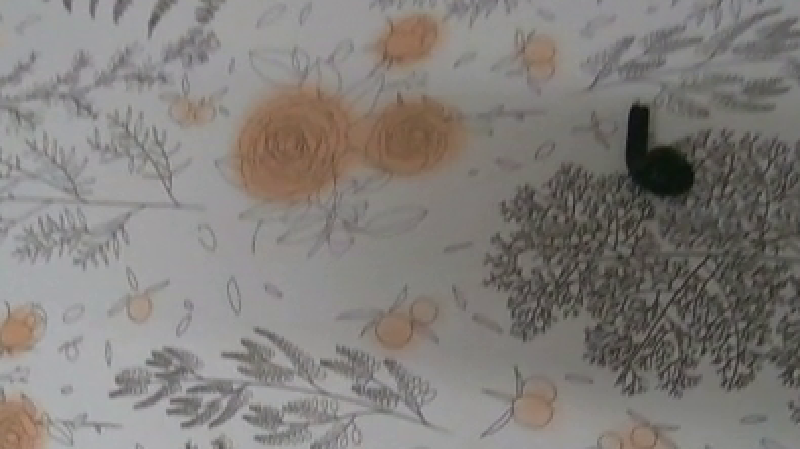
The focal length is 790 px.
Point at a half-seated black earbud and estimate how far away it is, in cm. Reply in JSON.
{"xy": [657, 170], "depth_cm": 23.5}
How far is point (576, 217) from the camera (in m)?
0.244
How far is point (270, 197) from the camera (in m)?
0.276
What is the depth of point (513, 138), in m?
0.259
